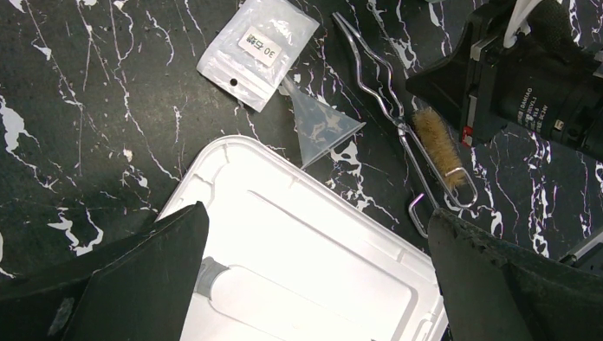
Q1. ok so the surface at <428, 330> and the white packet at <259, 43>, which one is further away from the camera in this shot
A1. The surface at <428, 330>.

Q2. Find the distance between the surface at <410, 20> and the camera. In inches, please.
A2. 14.3 in.

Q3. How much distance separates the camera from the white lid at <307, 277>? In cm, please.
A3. 32.5 cm.

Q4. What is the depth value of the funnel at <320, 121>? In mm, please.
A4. 323 mm.

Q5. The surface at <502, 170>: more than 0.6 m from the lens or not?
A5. No.

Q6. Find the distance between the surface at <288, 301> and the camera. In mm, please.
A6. 319 mm.

